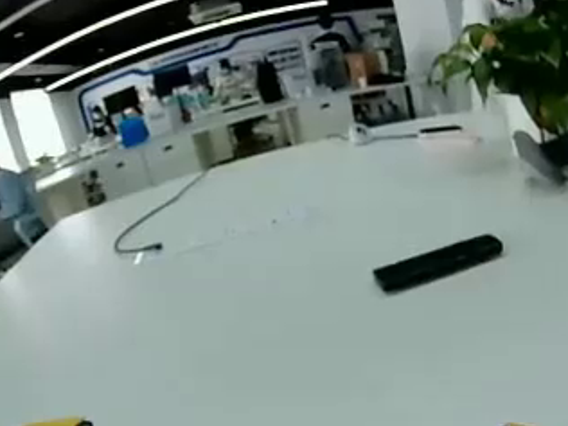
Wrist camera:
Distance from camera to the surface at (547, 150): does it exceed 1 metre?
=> no
